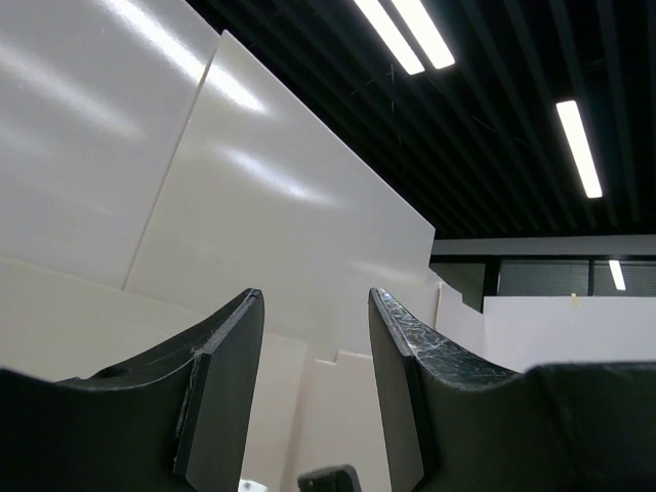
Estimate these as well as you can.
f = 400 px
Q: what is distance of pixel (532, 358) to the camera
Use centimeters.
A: Approx. 198.6 cm
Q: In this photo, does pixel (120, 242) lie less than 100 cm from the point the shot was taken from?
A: Yes
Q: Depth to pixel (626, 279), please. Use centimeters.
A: Approx. 340.8 cm
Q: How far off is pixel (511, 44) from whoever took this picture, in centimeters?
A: Approx. 196.6 cm
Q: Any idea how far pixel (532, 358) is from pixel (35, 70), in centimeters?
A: Approx. 216.6 cm
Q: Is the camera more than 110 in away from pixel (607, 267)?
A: Yes
